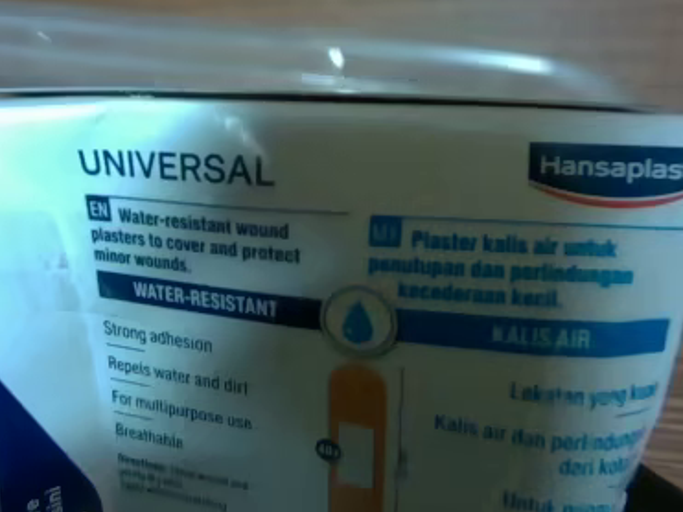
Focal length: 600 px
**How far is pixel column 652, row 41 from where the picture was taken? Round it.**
23 cm

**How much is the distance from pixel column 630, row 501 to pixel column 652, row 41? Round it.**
21 cm

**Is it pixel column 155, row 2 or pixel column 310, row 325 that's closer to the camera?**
pixel column 310, row 325

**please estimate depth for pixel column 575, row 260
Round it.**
6 cm

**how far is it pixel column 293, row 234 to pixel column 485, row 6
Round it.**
21 cm

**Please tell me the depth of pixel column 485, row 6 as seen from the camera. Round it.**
23 cm

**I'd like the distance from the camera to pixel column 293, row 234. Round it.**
6 cm

